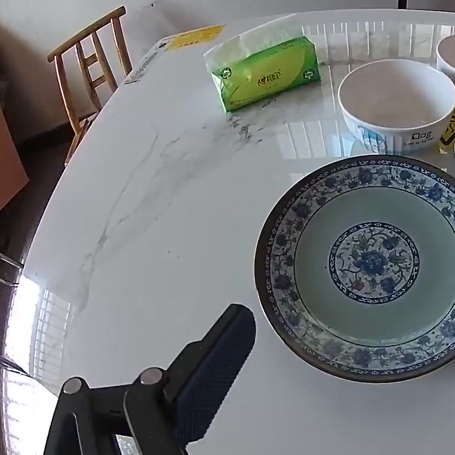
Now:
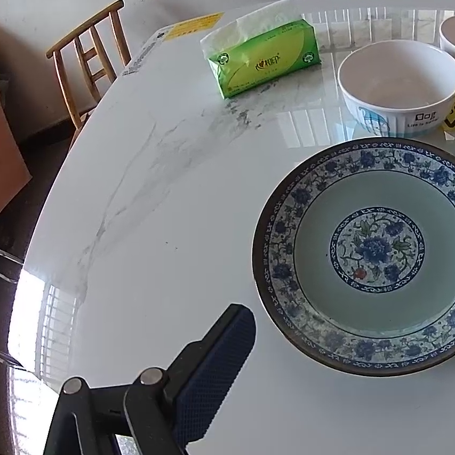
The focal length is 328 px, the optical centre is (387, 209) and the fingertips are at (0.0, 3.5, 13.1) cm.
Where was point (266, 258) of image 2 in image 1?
[267, 269]
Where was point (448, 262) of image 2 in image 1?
[442, 275]
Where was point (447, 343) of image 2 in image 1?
[440, 352]
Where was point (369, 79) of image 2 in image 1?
[368, 98]
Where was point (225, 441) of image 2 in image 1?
[225, 444]
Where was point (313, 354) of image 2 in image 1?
[313, 361]
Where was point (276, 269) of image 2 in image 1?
[277, 279]
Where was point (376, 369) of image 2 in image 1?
[373, 375]
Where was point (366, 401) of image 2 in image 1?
[362, 407]
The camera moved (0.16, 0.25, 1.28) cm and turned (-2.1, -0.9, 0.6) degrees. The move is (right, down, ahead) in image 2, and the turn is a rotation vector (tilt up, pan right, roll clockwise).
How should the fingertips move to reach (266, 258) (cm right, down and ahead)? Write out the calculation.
Same point in image 1: (267, 269)
Lens distortion: small
Without the rotation = (267, 269) rotated by (2.1, 0.9, -0.6) degrees = (274, 258)
Parallax in x = 274 - 266 = 8 px, too small to triangulate
Depth by eye: about 23.8 cm
Right of the camera: about -9.4 cm
Down from the camera: about 3.7 cm
From the fingertips = (right, down, depth) - fingertips = (-9.4, 3.7, 23.8) - (0.0, 3.5, 13.1) = (-9.4, 0.2, 10.7) cm
If I closed now, would that point be between the fingertips? no
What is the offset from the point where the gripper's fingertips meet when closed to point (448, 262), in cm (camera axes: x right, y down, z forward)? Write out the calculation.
Same point in image 1: (442, 275)
Lens distortion: small
Without the rotation = (442, 275) rotated by (2.1, 0.9, -0.6) degrees = (448, 262)
Parallax in x = 448 - 448 = 0 px, too small to triangulate
Depth by eye: about 24.9 cm
Right of the camera = (x - centre x) * depth / focal length = (448 - 387) * 24.9 / 328 = 4.6 cm
Down from the camera = (y - centre y) * depth / focal length = (262 - 209) * 24.9 / 328 = 4.0 cm
From the fingertips = (right, down, depth) - fingertips = (4.6, 4.0, 24.9) - (0.0, 3.5, 13.1) = (4.6, 0.5, 11.8) cm
If I closed now, would that point be between the fingertips? no
